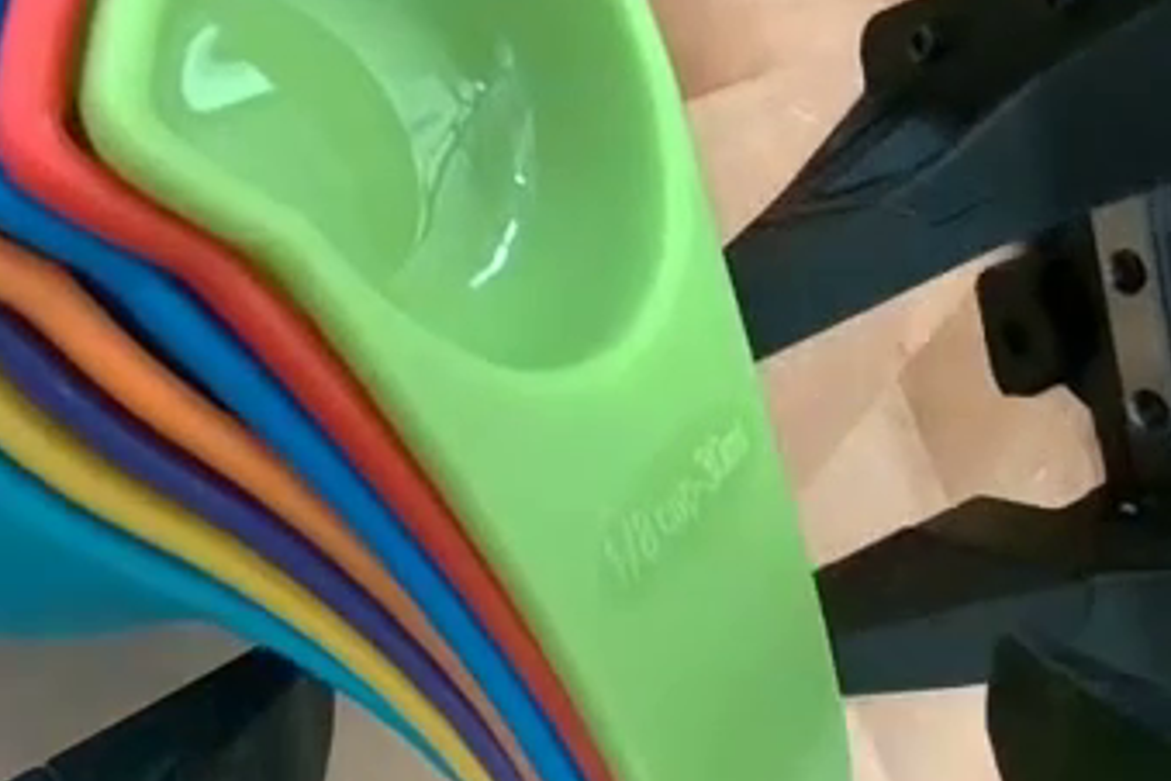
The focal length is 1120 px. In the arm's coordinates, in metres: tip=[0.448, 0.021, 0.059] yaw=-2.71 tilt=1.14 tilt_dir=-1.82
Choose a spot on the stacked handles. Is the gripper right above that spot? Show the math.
Stacked handles: pixel (713, 710)
Spot straight below the gripper: (276, 744)
Error right in the picture: about -0.008 m (measured in the arm's xy plane; from this camera angle, the point appears right of the landing spot)
Error up in the picture: about -0.006 m (measured in the arm's xy plane; from this camera angle, the point appears above the landing spot)
Picture right, in the arm's axes = (cos(yaw), sin(yaw)) = (cos(-2.71), sin(-2.71)) = (-0.908, -0.418)
Picture up, in the arm's axes = (-sin(yaw), cos(yaw)) = (0.418, -0.908)
Move = error right * picture right + error up * picture up = -0.008 * (-0.908, -0.418) + (-0.006) * (0.418, -0.908) = (0.005, 0.009) m
Goal = tip + move = (0.448, 0.021) + (0.005, 0.009) = (0.453, 0.030) m
Length of the move = sqrt(0.005^2 + 0.009^2) = 0.010 m
Lined up (within 0.02 m)? 0.010 < 0.02, so yes
